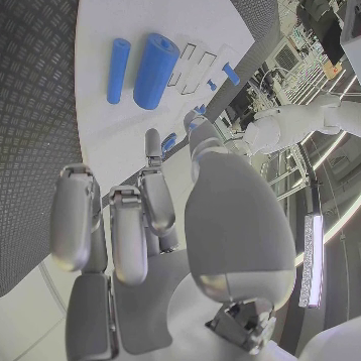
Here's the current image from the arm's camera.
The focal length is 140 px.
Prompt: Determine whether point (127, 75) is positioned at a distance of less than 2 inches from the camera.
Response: No

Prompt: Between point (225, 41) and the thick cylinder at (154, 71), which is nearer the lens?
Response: The thick cylinder at (154, 71)

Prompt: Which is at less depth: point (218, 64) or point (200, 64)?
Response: Point (200, 64)

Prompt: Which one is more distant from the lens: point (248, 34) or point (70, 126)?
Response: Point (248, 34)

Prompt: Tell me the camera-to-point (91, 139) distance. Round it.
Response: About 6 inches

